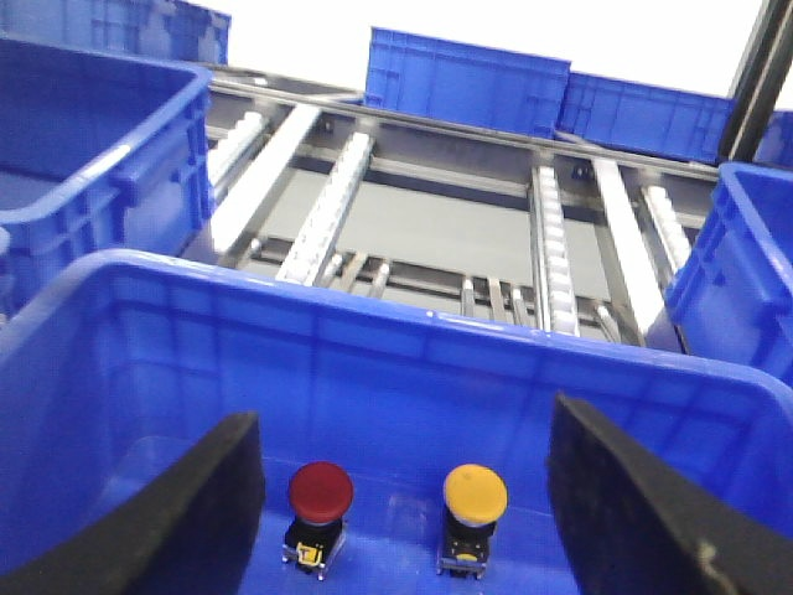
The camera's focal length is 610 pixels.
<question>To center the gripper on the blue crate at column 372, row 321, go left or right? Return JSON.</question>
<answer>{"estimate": "left"}</answer>
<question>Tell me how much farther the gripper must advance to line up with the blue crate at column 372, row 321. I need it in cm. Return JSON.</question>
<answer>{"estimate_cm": 23.9}</answer>
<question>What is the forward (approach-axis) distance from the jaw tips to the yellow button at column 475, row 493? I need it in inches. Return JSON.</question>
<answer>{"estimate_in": 8.1}</answer>
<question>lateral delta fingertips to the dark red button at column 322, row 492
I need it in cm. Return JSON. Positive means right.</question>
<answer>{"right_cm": -4.6}</answer>
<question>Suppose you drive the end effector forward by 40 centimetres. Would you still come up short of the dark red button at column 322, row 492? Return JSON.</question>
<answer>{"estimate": false}</answer>
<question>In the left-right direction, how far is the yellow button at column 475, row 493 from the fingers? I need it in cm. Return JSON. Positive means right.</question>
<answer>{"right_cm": 4.6}</answer>
